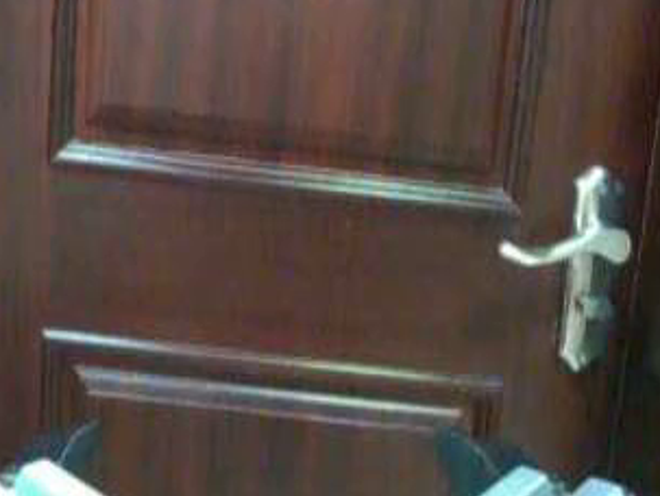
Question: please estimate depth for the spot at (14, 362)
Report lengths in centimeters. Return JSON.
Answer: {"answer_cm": 64.8}

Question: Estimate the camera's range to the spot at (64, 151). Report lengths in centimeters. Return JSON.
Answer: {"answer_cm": 62.7}

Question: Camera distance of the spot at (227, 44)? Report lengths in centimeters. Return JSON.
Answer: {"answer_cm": 63.3}

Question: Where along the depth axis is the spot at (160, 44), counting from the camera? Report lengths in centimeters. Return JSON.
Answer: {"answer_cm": 62.5}

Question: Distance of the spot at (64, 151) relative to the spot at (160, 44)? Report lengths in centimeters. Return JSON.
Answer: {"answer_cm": 11.6}

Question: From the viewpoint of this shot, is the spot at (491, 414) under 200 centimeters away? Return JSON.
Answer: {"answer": true}

